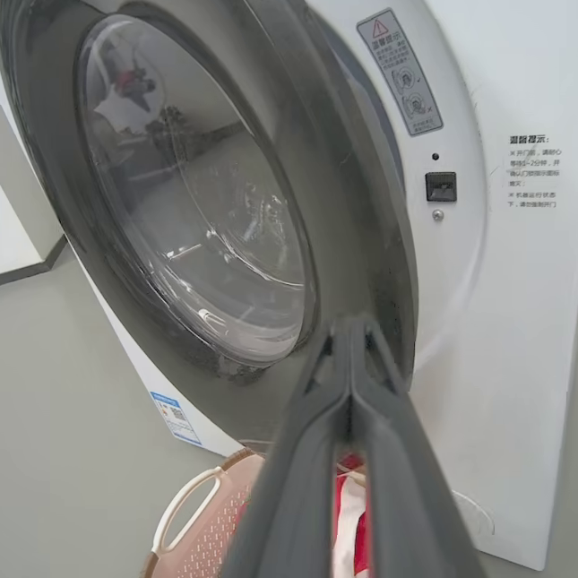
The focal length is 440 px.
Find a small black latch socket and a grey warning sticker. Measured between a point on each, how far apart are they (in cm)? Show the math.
Small black latch socket: pixel (440, 187), depth ~ 33.5 cm
Grey warning sticker: pixel (400, 71), depth ~ 30.4 cm
Offset across the image ~ 8.2 cm
Depth offset = 33.5 - 30.4 = 3.1 cm
Straight-line distance = sqrt(offset across the image**2 + depth offset**2) = sqrt(8.2**2 + 3.1**2) = 8.8 cm
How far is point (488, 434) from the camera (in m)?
0.420
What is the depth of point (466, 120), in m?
0.294
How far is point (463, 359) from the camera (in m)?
0.386
